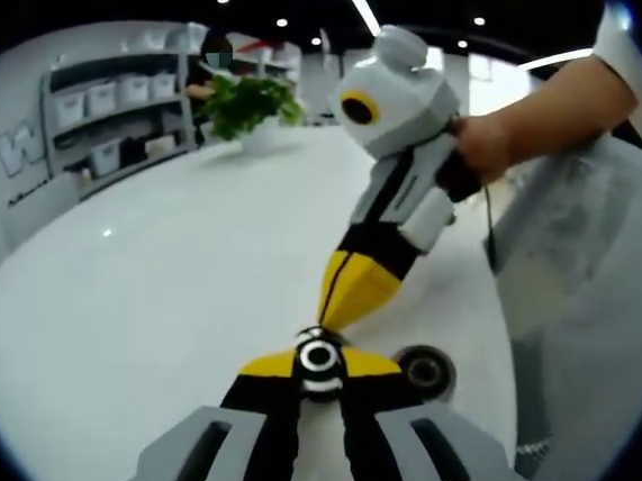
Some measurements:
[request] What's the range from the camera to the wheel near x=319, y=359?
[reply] ~0.121 metres
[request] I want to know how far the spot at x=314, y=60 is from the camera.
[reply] ~3.938 metres
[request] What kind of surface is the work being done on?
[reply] It is being done on a smooth white tabletop.
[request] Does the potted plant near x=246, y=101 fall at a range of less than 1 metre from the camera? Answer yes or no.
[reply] yes
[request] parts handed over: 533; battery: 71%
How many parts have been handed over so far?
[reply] 533 parts
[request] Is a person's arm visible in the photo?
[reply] Yes, a person's arm is visible on the right.
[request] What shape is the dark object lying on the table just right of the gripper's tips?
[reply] It is round, like a ring or disc.
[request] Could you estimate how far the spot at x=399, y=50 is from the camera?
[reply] ~0.106 metres
